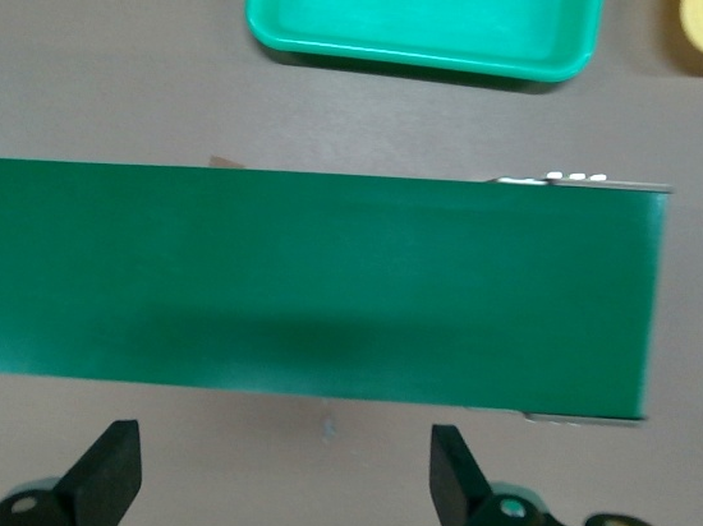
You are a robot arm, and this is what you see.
I need to point straight at the green tray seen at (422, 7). How much left/right, how much up/down? Use a full sentence.
Answer:
The gripper is lined up with the green tray once it moves 8.9cm to the right and 22.5cm up.
If I wanted my jaws lined up with the belt, how far would I slide sideways? Use a full sentence.
Answer:
Relative to the jaws, the side-to-side position of the belt is 1.5cm to the left.
Distance from the jaw tips to the green tray along the approach axis? Use a full sentence.
Answer:
Ignoring sideways offset, the green tray is ahead of the fingertips along the gripper's axis by 23.8cm.
